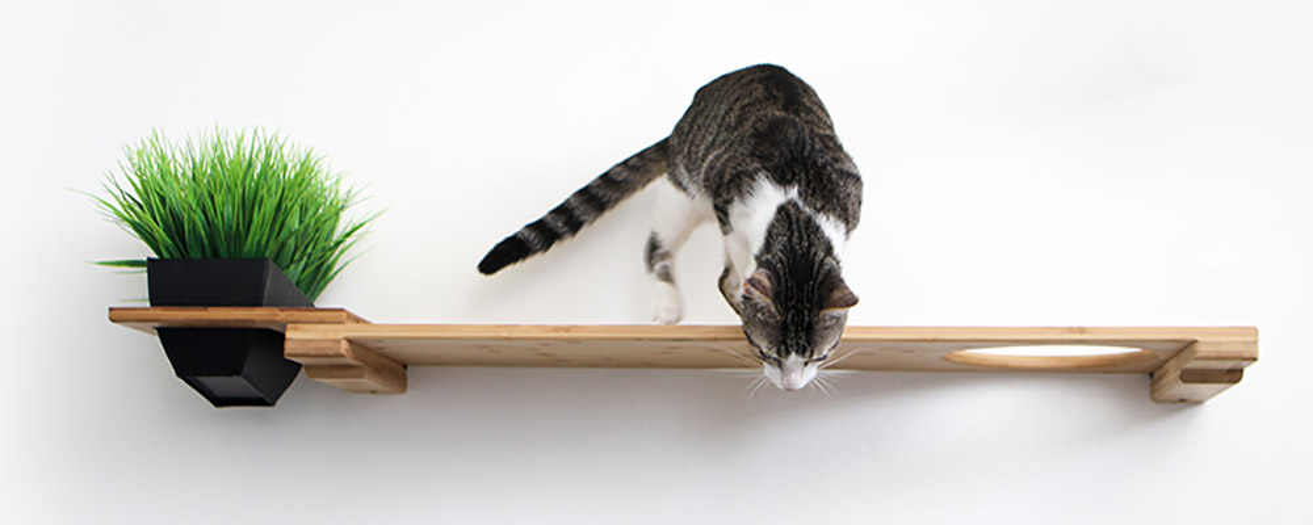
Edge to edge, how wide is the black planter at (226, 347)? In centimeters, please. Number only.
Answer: 15.5
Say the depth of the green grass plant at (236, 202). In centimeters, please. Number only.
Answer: 124.8
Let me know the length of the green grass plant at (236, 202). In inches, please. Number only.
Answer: 9.9
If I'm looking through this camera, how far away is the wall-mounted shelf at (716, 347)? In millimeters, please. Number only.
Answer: 1189
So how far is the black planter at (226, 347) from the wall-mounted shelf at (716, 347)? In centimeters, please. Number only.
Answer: 46.0
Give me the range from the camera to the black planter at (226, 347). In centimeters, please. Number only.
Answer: 123.7
